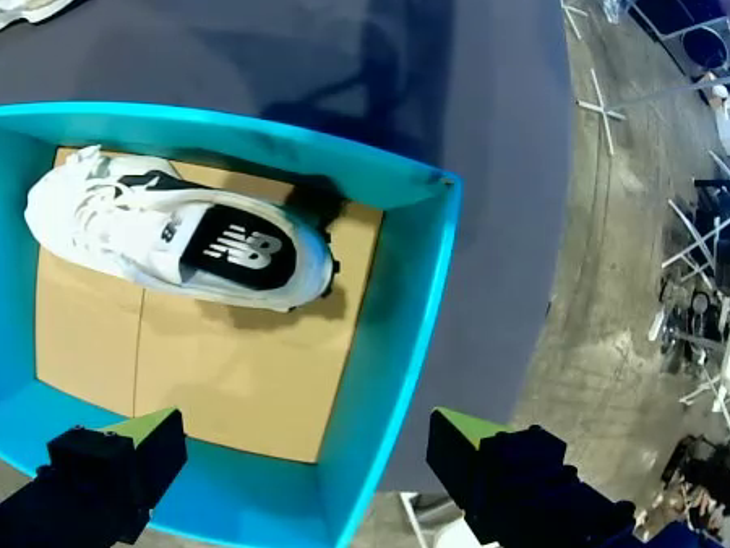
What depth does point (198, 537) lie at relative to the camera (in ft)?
0.595

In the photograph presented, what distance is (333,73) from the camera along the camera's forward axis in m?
0.303

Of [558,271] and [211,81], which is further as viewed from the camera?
[558,271]

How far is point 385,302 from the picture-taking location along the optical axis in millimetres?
269

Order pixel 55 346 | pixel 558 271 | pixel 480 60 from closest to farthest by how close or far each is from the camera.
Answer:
pixel 55 346
pixel 480 60
pixel 558 271

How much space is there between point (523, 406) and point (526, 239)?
1.332m

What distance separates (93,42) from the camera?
0.760 ft

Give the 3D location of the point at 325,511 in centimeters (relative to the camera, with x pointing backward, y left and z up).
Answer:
(-25.8, 2.8, -21.7)

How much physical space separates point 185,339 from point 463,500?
11.60 inches

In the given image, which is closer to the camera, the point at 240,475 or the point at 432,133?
the point at 240,475

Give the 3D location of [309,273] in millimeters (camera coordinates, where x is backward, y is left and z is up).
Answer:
(-194, 32, 0)

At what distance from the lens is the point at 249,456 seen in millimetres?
313

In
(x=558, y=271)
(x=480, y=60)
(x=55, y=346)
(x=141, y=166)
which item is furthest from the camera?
(x=558, y=271)

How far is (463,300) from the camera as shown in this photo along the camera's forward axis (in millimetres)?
358

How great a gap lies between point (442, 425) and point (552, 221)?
1.200 ft

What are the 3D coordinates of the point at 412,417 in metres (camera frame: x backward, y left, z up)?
(-0.361, -0.058, -0.160)

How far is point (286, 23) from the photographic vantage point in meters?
0.285

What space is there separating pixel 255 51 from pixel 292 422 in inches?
15.21

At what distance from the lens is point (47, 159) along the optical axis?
0.226m

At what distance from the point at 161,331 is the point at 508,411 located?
420mm

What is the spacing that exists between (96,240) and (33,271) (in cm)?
17.6

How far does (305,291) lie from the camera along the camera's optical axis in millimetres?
196
